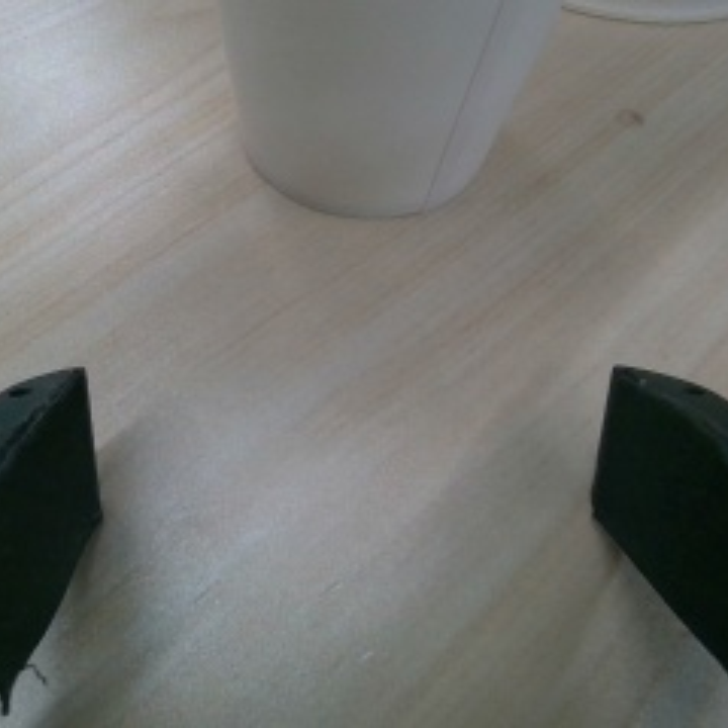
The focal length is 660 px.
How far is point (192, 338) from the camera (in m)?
0.118
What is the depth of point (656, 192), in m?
0.136
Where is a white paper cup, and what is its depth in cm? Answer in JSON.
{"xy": [377, 83], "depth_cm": 10.3}
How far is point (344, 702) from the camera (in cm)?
9.0
